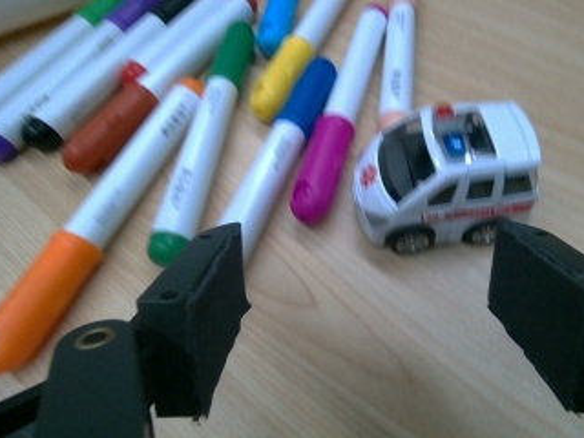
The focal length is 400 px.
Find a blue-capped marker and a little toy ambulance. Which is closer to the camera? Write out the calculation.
Blue-capped marker: pixel (249, 208), depth ≈ 14.3 cm
Little toy ambulance: pixel (446, 177), depth ≈ 12.2 cm
Comparison: 12.2 < 14.3
Answer: little toy ambulance
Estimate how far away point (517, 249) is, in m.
0.086
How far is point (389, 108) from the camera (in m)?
0.167
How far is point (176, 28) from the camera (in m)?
0.201
